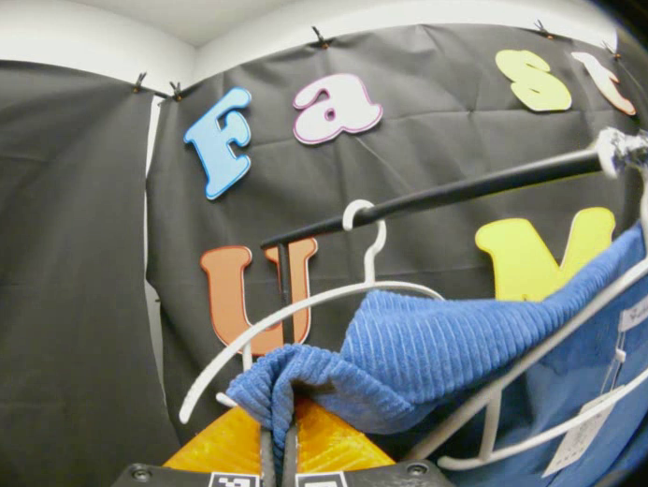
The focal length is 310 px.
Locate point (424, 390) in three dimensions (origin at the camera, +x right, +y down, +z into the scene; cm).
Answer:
(4.3, 6.5, 10.1)

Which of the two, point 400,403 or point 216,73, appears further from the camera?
point 216,73

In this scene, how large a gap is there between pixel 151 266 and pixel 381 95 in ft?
2.500

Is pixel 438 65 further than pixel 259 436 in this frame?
Yes

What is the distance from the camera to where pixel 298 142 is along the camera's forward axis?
0.664 meters

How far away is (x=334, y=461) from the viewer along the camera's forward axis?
0.239 feet

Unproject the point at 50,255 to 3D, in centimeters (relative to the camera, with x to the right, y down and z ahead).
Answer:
(-61.0, 1.8, 46.4)

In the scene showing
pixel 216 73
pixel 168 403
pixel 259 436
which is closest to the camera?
pixel 259 436

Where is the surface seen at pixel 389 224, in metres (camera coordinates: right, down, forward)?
(0.123, -0.041, 0.548)

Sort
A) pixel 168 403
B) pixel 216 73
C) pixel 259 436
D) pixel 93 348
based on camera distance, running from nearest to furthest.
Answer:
pixel 259 436 → pixel 93 348 → pixel 168 403 → pixel 216 73

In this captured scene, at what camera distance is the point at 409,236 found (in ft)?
1.748

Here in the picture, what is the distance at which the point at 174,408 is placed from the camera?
60.5 cm

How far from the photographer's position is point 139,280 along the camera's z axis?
0.638m

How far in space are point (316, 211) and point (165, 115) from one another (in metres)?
0.675

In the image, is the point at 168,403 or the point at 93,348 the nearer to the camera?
the point at 93,348

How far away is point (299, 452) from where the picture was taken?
0.077 meters

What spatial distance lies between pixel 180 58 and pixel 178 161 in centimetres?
149.7

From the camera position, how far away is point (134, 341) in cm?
57.5

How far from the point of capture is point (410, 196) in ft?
0.767

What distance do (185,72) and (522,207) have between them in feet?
6.701

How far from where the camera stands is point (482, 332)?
110mm

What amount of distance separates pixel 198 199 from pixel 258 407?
729mm

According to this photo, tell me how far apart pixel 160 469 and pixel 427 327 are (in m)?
0.118
